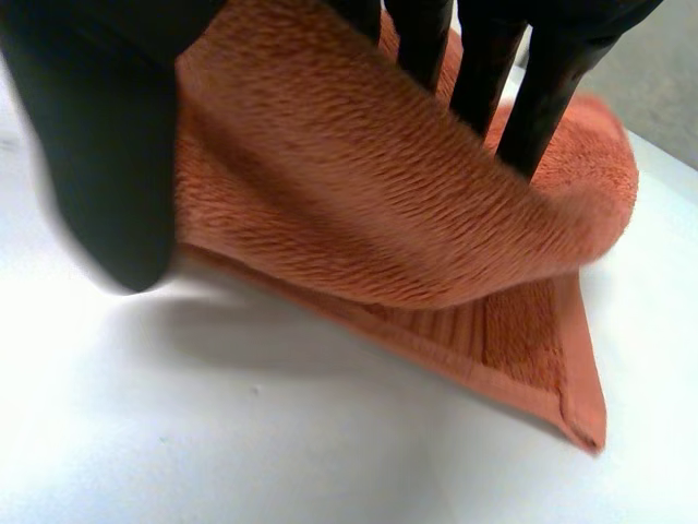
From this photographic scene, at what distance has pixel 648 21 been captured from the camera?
0.60 meters

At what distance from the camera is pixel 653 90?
0.59 metres

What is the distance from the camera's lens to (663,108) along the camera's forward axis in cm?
57.4

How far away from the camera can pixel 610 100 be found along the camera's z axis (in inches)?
25.34

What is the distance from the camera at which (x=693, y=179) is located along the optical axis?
0.49 m

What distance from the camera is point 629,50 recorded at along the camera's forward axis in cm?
62.0

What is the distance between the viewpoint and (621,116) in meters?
0.63

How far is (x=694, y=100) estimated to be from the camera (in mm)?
542

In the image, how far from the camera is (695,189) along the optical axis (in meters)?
0.46
